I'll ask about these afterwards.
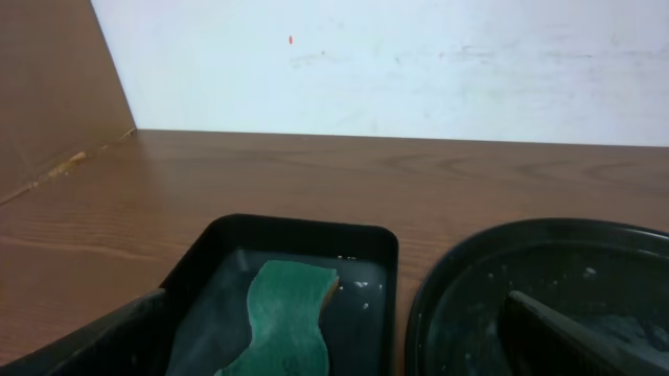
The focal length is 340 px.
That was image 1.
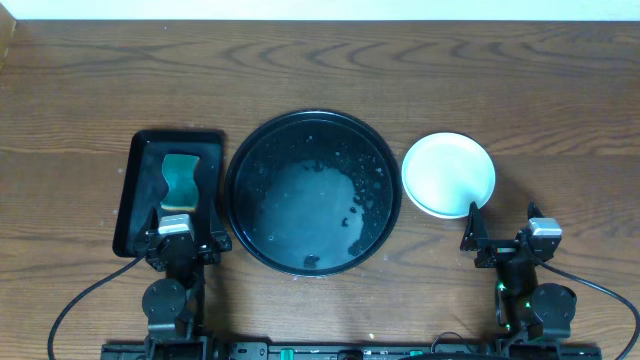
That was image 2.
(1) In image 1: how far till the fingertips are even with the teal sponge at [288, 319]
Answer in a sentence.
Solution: Projected onto the approach axis, the distance from the fingertips to the teal sponge at [288, 319] comes to 11.2 centimeters.
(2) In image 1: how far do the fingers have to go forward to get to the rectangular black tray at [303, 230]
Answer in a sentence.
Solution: Moving straight along its axis, the tool tip reaches the level of the rectangular black tray at [303, 230] after 21.6 centimeters.
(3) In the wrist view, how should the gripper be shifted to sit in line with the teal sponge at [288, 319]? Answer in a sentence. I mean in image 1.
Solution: For a straight-on approach to the teal sponge at [288, 319], shift the end effector 3.6 centimeters to the left and 12.6 centimeters down.
